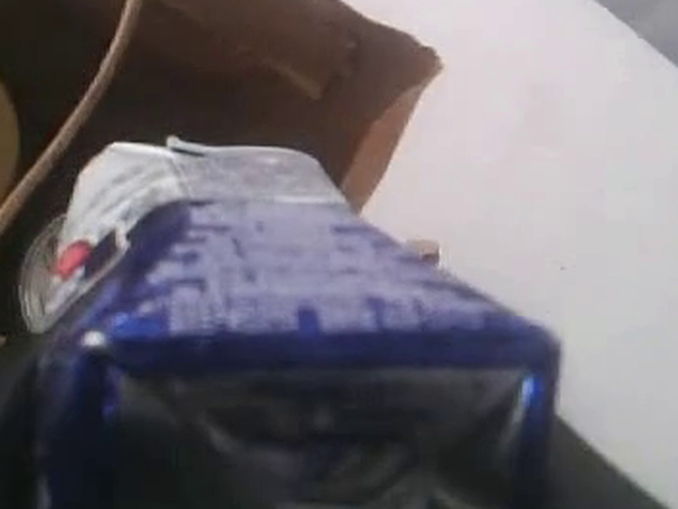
Operator: camera to the spot at (490, 203) distance pls
Robot: 580 millimeters
Operator: Please tell me the depth of the spot at (399, 455) as seen from the camera.
Robot: 90 millimeters
Operator: the spot at (357, 490) further than 200 millimeters from cam
Answer yes or no.
Robot: No
Operator: Estimate depth: the spot at (432, 124).
Robot: 585 millimeters
